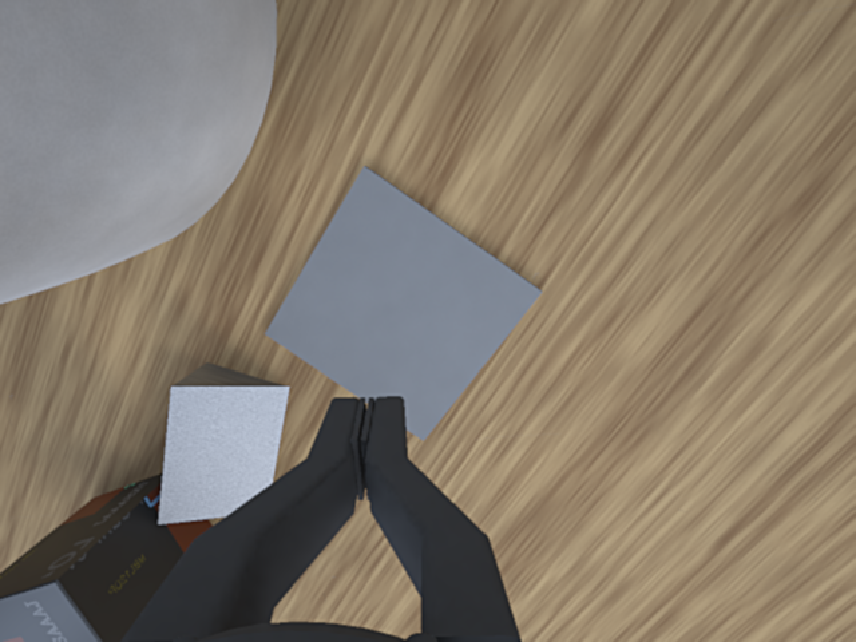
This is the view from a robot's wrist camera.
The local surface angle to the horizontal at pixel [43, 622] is 0 deg.
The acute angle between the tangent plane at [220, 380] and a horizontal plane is 89 deg.
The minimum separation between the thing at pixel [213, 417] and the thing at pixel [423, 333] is 2 centimeters.
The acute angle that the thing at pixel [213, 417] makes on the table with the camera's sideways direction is 76 deg.
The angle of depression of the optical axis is 71 deg.
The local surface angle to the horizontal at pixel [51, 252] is 88 deg.
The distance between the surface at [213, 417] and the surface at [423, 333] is 11 centimeters.
